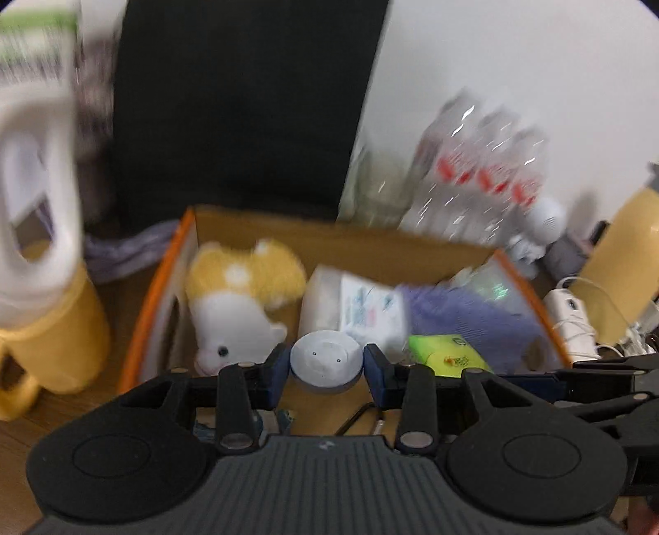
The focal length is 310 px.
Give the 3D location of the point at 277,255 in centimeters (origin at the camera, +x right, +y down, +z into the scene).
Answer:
(-4.2, -1.6, 25.1)

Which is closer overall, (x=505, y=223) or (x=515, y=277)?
(x=515, y=277)

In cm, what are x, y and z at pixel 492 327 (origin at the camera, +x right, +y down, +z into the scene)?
(14.0, 4.4, 23.3)

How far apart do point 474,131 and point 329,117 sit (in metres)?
0.207

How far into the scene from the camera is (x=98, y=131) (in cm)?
24.5

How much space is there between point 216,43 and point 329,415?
0.317 meters

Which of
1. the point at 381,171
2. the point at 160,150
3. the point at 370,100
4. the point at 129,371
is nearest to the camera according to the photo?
the point at 129,371

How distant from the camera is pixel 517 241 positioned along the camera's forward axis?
42.7 centimetres

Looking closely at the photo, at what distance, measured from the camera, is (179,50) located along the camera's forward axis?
19.5 centimetres

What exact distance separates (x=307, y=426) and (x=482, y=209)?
353 mm

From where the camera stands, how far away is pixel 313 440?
2.38 inches

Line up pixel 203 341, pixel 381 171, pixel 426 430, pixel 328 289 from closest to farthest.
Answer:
pixel 426 430 → pixel 203 341 → pixel 328 289 → pixel 381 171

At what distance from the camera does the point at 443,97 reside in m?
0.324

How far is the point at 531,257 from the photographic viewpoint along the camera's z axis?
1.404 ft

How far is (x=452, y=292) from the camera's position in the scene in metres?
0.271

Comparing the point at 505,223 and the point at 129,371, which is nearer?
the point at 129,371

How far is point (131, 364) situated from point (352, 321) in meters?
0.147

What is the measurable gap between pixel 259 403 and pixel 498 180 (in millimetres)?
385

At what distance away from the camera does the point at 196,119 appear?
0.241 m

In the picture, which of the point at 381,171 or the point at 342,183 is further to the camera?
the point at 381,171

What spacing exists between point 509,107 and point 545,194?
15.1cm

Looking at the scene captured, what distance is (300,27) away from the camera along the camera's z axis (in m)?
0.192

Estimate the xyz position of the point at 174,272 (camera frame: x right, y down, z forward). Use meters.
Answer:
(-0.109, -0.002, 0.200)
